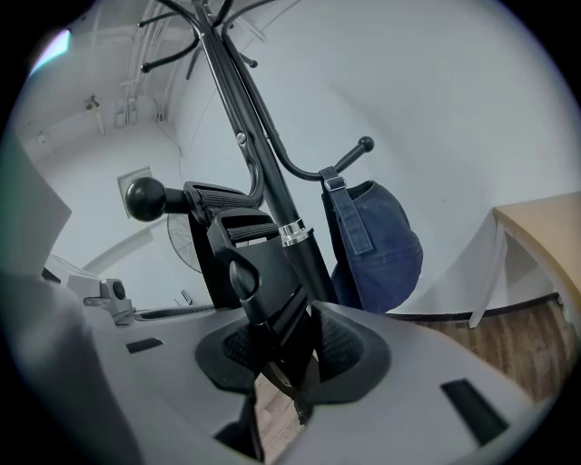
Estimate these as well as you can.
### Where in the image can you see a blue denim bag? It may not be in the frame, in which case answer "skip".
<376, 240>

